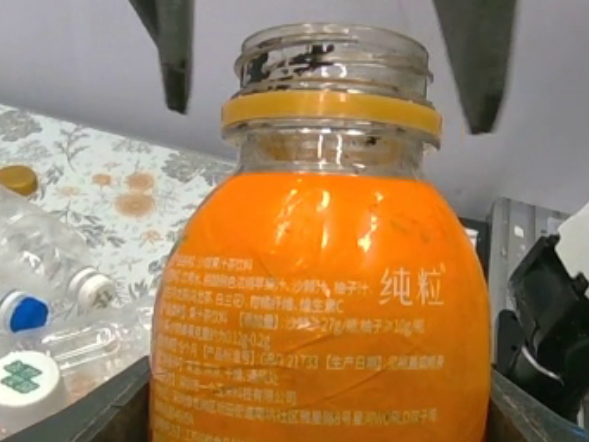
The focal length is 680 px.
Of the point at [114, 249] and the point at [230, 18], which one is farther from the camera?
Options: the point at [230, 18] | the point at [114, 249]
the point at [230, 18]
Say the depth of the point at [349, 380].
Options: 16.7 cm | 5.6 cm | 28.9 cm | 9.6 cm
9.6 cm
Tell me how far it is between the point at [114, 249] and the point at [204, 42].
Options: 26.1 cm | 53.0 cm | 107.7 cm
26.1 cm
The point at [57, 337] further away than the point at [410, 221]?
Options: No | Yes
Yes
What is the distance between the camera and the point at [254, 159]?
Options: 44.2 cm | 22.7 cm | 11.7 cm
11.7 cm
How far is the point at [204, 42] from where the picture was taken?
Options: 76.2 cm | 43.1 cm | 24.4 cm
76.2 cm
